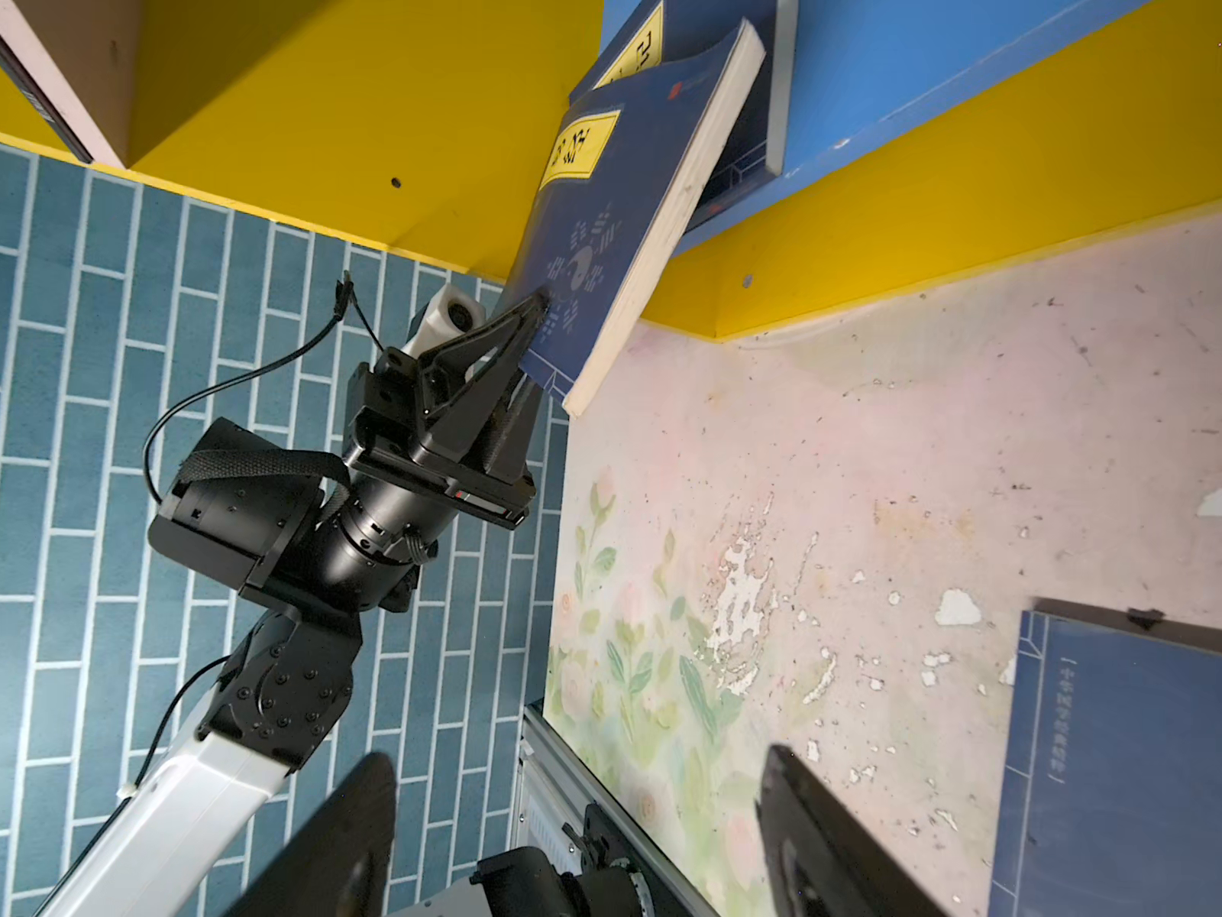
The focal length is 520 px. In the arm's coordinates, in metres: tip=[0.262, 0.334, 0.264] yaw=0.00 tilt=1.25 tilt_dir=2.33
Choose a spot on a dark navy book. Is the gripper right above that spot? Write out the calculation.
Dark navy book: pixel (644, 131)
Going straight down, the gripper lands at: (1150, 709)
Error right in the picture ≈ -0.036 m
Error up in the picture ≈ 0.203 m
Picture right, in the arm's axes = (cos(yaw), sin(yaw)) = (cos(0.00), sin(0.00)) = (1.000, 0.000)
Picture up, in the arm's axes = (-sin(yaw), cos(yaw)) = (0.000, 1.000)
Move = error right × picture right + error up × picture up = -0.036 × (1.000, 0.000) + 0.203 × (0.000, 1.000) = (-0.036, 0.203) m
Target = tip + move = (0.262, 0.334) + (-0.036, 0.203) = (0.226, 0.537) m
Length of the move = √((-0.036)² + 0.203²) = 0.206 m
Lined up (within 0.02 m)? 0.206 ≥ 0.02, so no
